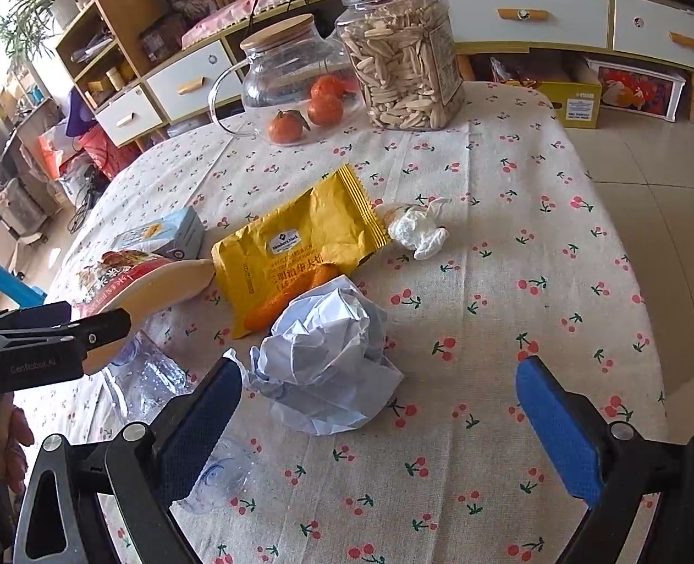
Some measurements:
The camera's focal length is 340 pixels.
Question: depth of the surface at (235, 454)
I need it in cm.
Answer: Approx. 18.4 cm.

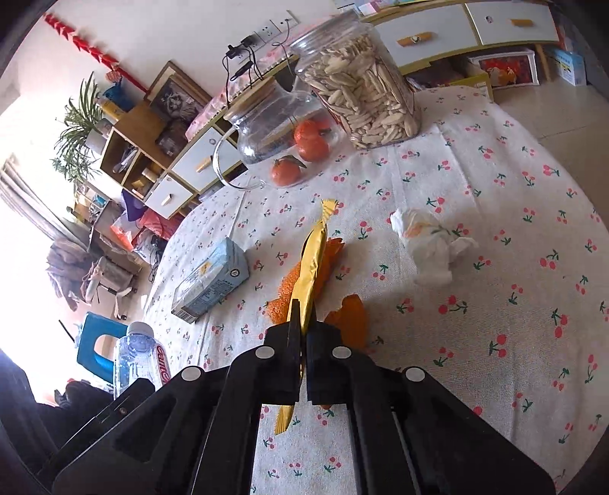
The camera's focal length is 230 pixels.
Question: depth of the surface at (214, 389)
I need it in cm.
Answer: Approx. 6.7 cm.

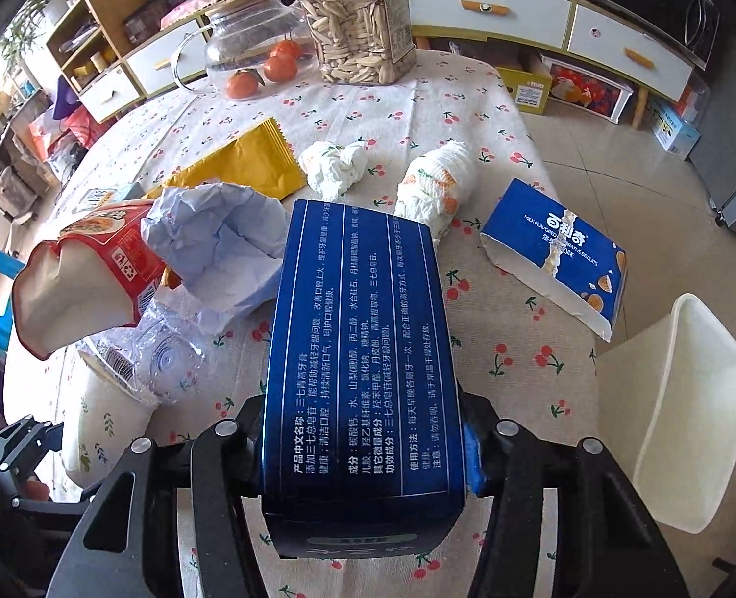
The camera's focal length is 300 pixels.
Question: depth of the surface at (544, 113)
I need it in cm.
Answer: Approx. 64.5 cm.

